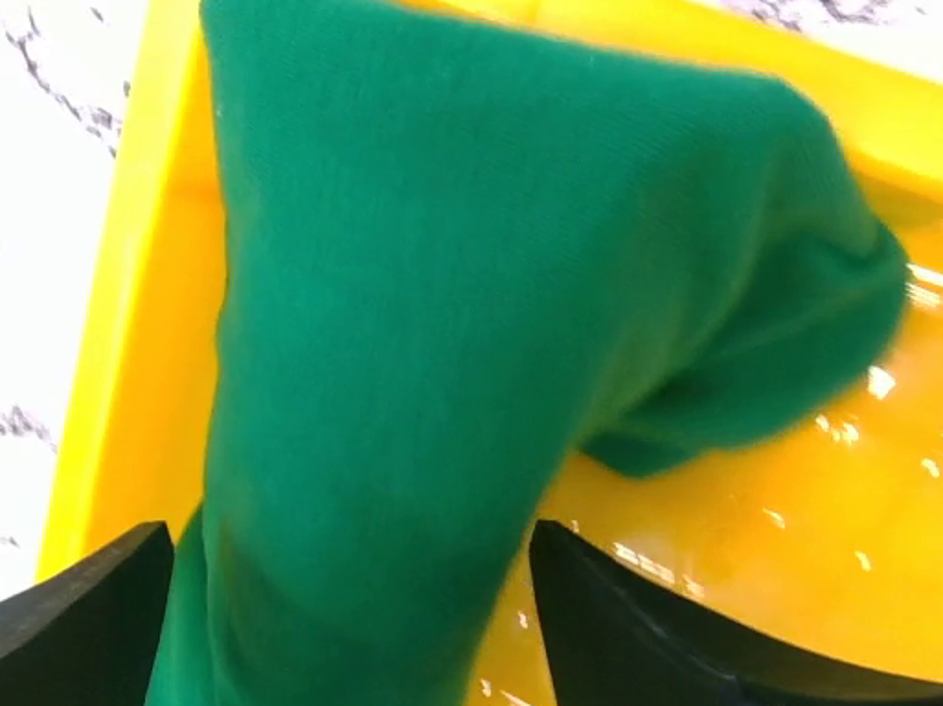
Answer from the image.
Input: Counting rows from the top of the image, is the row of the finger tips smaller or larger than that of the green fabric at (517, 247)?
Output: Larger.
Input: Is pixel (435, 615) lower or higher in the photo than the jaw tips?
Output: Lower.
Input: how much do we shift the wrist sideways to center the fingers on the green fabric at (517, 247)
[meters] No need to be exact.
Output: Right: 0.02 meters.
